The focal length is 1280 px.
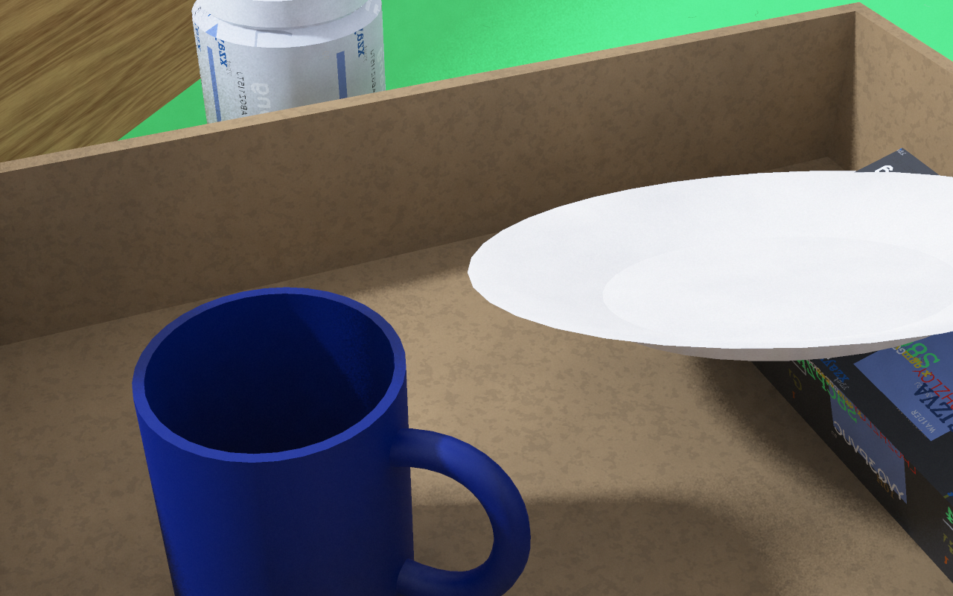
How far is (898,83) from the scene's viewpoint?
53.5cm

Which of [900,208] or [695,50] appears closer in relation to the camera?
[900,208]

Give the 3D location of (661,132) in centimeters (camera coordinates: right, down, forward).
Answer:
(7.9, -7.0, 54.7)

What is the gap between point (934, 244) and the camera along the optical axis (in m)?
0.42

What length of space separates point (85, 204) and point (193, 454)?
0.606ft

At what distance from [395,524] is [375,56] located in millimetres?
247

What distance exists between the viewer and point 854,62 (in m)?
0.56

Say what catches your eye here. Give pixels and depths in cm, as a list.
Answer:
- mug [313,494]: 31.6 cm

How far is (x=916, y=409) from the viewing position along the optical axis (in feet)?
1.28

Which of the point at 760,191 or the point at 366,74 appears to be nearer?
the point at 760,191

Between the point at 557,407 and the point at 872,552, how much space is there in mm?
116

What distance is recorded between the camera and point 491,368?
18.56 inches

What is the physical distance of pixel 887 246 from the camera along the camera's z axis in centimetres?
42.8

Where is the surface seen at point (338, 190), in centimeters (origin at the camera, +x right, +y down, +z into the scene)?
(-5.4, -4.2, 50.1)

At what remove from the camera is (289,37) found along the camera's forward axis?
1.651 feet

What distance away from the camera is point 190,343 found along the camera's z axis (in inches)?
13.95

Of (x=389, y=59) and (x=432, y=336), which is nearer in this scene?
(x=432, y=336)

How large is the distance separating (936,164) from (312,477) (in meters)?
0.33
